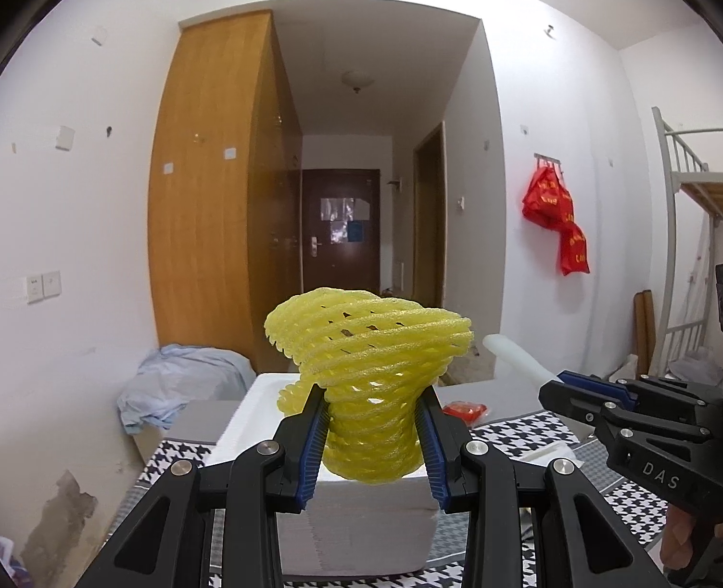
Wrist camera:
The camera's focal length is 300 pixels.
point [342, 199] camera range: 3.79 m
proximity winner point [343, 348] vs point [450, 90]: point [343, 348]
point [580, 286] camera distance: 1.44 m
viewer distance to point [322, 223]: 3.82 m
line length point [322, 223] to point [342, 199]: 0.41 m
